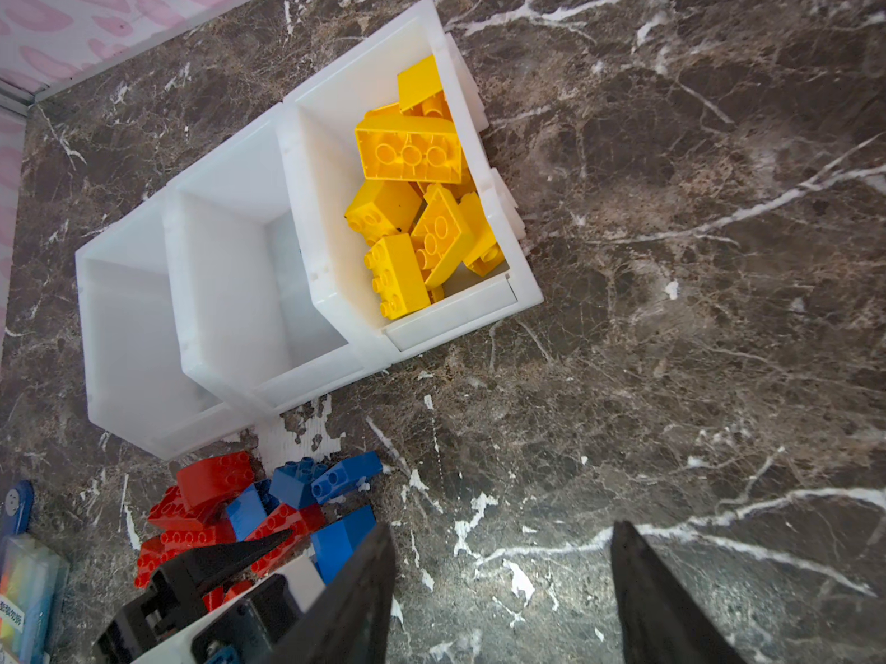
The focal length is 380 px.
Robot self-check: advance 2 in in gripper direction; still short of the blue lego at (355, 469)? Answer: yes
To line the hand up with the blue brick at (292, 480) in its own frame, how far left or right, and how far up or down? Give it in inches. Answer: 6.3 in left, 5.4 in down
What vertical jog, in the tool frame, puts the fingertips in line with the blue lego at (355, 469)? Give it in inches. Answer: 4.8 in down
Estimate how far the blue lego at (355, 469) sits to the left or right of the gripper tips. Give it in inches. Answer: 4.2 in left
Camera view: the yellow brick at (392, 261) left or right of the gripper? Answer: left
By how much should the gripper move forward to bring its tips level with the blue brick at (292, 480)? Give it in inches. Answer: 5.7 in
